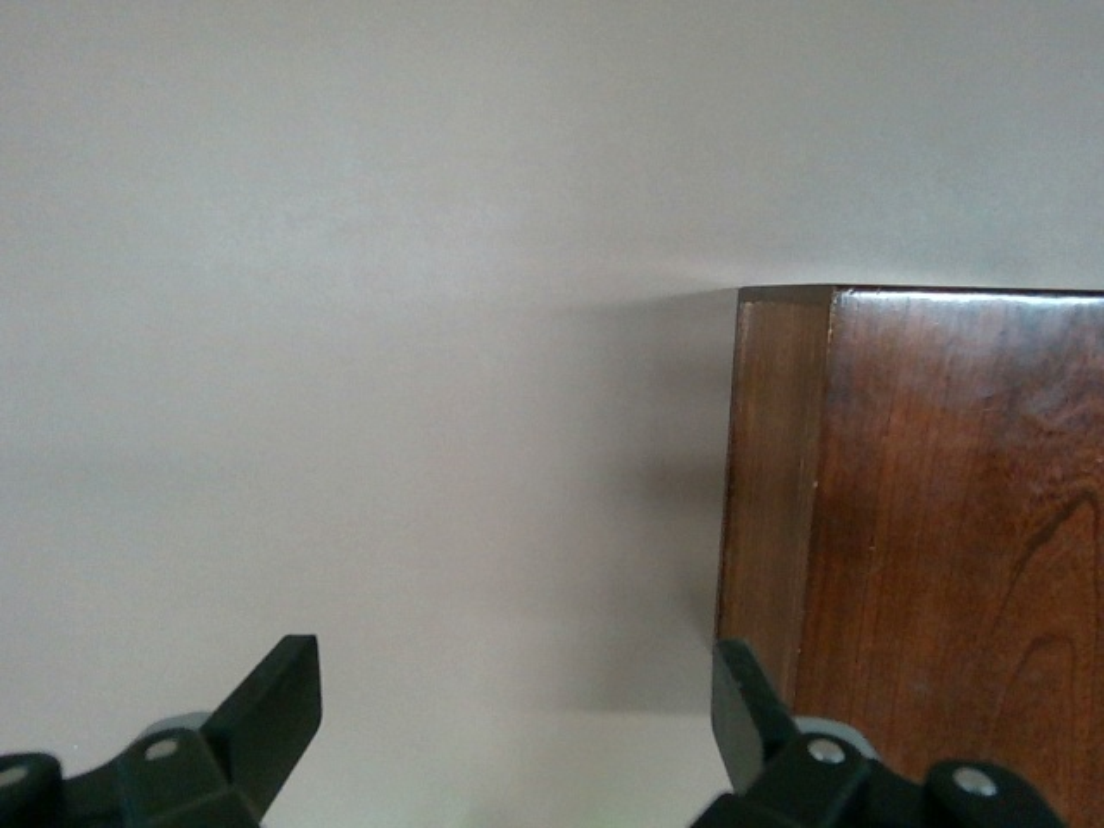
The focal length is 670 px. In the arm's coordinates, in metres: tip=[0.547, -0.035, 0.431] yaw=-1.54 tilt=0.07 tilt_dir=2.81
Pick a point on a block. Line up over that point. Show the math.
Block: pixel (915, 542)
Spot straight below the gripper: (557, 417)
Error right in the picture ≈ 0.216 m
Error up in the picture ≈ -0.048 m
Picture right, in the arm's axes = (cos(yaw), sin(yaw)) = (cos(-1.54), sin(-1.54)) = (0.031, -1.000)
Picture up, in the arm's axes = (-sin(yaw), cos(yaw)) = (1.000, 0.031)
Move = error right * picture right + error up * picture up = 0.216 * (0.031, -1.000) + (-0.048) * (1.000, 0.031) = (-0.041, -0.217) m
Target = tip + move = (0.547, -0.035) + (-0.041, -0.217) = (0.506, -0.252) m
Length of the move = sqrt((-0.041)^2 + (-0.217)^2) = 0.221 m
Lined up to begin with (within 0.02 m)? 0.221 >= 0.02, so no
